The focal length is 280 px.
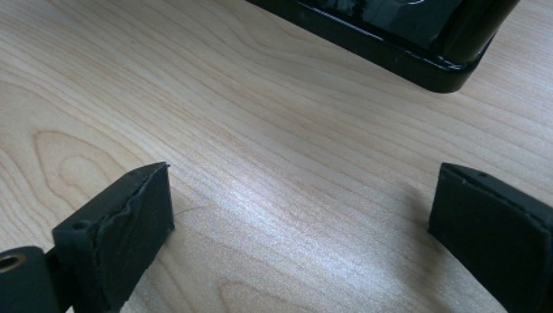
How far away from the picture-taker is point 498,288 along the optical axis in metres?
0.06

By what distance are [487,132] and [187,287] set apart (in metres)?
0.13

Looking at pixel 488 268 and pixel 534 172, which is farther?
pixel 534 172

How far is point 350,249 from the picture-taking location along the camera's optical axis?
0.09 m

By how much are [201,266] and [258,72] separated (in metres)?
0.09

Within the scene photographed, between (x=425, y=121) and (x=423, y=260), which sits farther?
(x=425, y=121)

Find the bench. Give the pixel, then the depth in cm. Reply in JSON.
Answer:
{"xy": [261, 131], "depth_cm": 11.5}

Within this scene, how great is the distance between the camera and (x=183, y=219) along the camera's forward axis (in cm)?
9.9

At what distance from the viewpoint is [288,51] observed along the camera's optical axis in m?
0.14

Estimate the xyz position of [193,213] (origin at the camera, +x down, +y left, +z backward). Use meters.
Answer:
(0.020, 0.029, -0.100)

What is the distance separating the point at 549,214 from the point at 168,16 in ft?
0.55

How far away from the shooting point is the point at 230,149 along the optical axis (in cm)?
11.1

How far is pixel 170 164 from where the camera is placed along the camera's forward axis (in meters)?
0.11

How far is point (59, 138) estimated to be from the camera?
0.374 feet

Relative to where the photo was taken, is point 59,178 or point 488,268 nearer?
point 488,268

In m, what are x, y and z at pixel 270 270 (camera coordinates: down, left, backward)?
(0.037, 0.002, -0.091)

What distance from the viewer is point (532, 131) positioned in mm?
114
